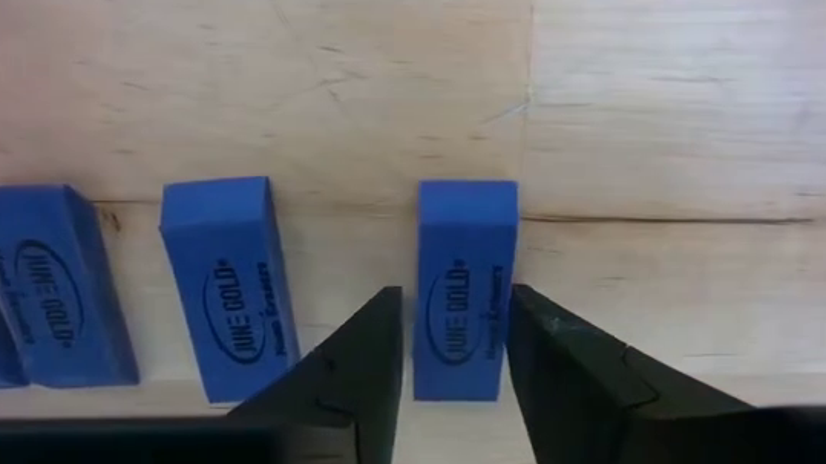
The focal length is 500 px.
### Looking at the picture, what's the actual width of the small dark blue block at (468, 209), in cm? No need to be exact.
2

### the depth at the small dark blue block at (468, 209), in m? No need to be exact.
0.10

